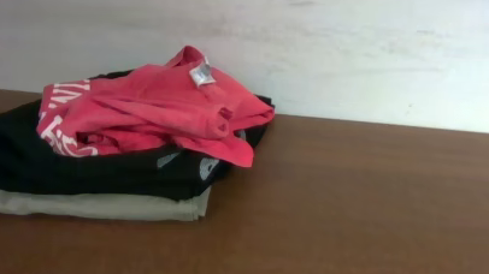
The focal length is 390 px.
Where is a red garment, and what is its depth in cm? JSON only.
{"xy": [145, 109], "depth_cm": 40.0}
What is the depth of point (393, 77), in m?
0.597
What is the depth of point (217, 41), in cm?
58.6
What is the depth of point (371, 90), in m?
0.610
